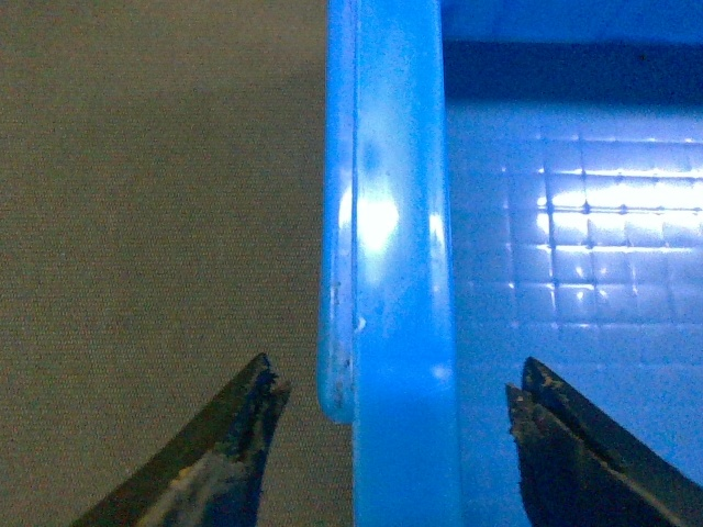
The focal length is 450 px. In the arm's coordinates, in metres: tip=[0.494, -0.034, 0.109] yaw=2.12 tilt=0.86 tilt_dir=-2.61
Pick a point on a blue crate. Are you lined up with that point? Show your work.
Blue crate: pixel (545, 123)
Spot straight below the gripper: (400, 373)
Error right in the picture: about 0.099 m
Error up in the picture: about 0.148 m
Picture right, in the arm's axes = (cos(yaw), sin(yaw)) = (cos(2.12), sin(2.12)) = (-0.522, 0.853)
Picture up, in the arm's axes = (-sin(yaw), cos(yaw)) = (-0.853, -0.522)
Move = error right * picture right + error up * picture up = 0.099 * (-0.522, 0.853) + 0.148 * (-0.853, -0.522) = (-0.178, 0.007) m
Target = tip + move = (0.494, -0.034) + (-0.178, 0.007) = (0.316, -0.027) m
Length of the move = sqrt((-0.178)^2 + 0.007^2) = 0.178 m
Lined up (within 0.02 m)? 0.178 >= 0.02, so no
